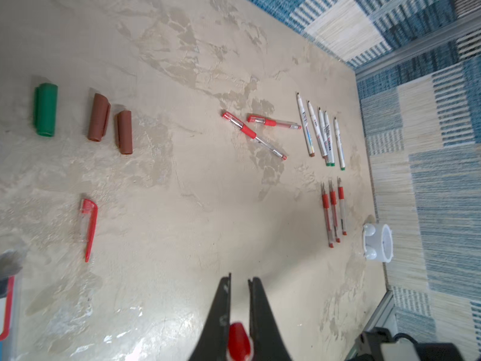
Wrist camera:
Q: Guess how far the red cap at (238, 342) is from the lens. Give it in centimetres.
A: 7.8
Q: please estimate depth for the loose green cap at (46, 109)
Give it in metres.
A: 0.174
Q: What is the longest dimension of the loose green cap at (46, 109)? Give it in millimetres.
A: 45
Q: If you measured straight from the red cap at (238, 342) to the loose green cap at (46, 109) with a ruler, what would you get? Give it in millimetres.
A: 224
